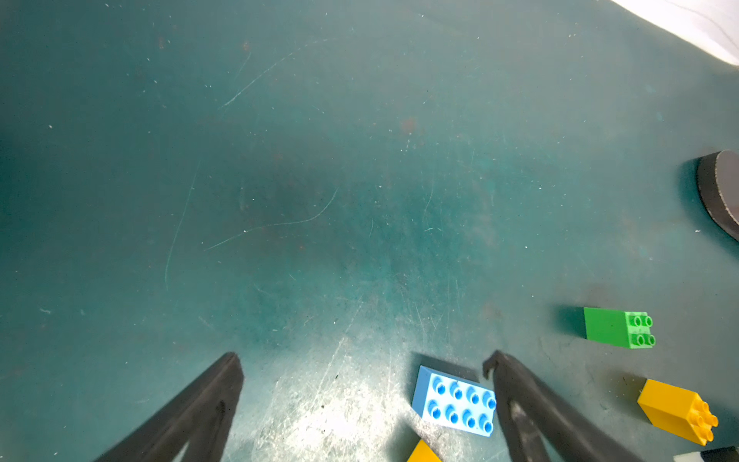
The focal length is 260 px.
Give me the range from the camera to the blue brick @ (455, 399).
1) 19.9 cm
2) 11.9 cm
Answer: 1) 19.9 cm
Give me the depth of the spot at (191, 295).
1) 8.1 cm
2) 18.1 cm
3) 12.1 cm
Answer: 2) 18.1 cm
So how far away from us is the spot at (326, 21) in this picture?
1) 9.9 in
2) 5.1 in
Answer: 1) 9.9 in
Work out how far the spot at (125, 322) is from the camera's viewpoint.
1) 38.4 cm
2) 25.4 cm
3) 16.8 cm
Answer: 3) 16.8 cm
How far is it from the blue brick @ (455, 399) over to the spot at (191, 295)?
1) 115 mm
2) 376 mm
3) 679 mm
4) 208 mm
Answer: 4) 208 mm
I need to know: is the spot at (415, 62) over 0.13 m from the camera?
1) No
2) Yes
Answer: 2) Yes
